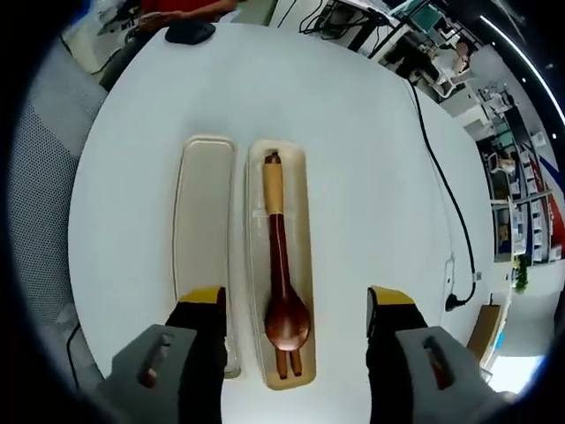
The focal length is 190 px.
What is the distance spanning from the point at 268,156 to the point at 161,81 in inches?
7.57

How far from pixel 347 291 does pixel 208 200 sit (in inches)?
6.48

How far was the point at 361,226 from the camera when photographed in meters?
0.196

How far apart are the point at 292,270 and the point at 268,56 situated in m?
0.291

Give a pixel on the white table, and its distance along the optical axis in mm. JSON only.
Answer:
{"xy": [371, 159], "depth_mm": 221}

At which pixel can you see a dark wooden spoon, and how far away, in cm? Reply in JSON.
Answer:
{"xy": [281, 266], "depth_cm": 14.8}

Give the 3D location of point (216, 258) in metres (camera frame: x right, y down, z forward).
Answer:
(-0.064, 0.044, 0.147)

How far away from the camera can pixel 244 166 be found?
0.558ft

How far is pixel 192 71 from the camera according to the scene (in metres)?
0.173

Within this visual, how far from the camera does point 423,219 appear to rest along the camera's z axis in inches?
9.29

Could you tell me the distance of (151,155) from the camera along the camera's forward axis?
0.471 feet

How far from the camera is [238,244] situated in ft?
0.509

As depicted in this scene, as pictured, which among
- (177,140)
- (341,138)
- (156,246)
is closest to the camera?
(156,246)

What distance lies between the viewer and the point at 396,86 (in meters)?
0.308

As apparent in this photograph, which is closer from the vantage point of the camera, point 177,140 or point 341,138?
point 177,140

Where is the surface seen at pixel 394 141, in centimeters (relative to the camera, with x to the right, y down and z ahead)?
(16.2, -10.3, 24.8)

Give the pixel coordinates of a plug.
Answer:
(454, 303)

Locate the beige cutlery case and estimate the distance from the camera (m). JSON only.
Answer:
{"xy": [305, 238], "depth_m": 0.154}

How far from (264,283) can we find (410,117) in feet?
1.288

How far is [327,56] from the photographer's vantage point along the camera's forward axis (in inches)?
9.91

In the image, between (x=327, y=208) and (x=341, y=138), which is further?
(x=341, y=138)
